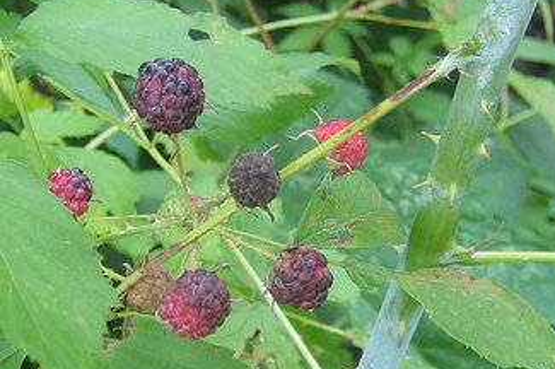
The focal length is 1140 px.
The berry cluster at (250, 188) and the large green leaf at (159, 38) are 0.036 meters apart.
Between point (169, 291) and point (52, 322), the one lying at greater depth is point (169, 291).
The range from the camera to the large green leaf at (159, 38) is 0.192 meters.
In this image, the depth of the berry cluster at (250, 188) is roughly 0.173 meters.
